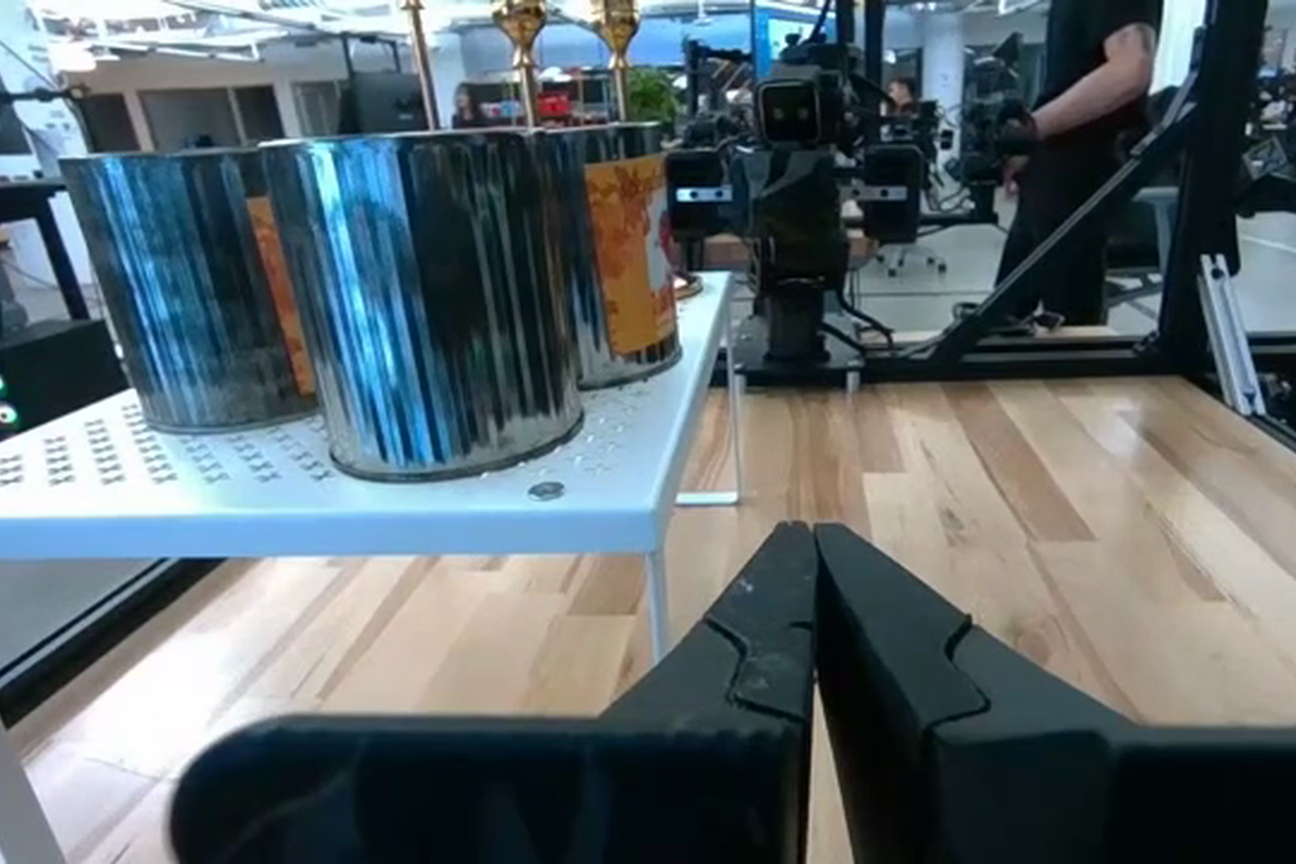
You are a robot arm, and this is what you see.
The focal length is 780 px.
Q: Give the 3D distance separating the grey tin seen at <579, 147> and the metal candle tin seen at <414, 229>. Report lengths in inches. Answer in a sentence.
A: The segment joining the grey tin seen at <579, 147> and the metal candle tin seen at <414, 229> has a length of 2.8 in.
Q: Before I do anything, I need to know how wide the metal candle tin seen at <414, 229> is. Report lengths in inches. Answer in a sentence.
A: A grasp on the metal candle tin seen at <414, 229> requires a jaw opening of about 2.7 in.
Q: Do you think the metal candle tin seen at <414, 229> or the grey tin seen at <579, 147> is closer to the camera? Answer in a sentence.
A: Measured from the camera, the closer of the metal candle tin seen at <414, 229> and the grey tin seen at <579, 147> is the metal candle tin.
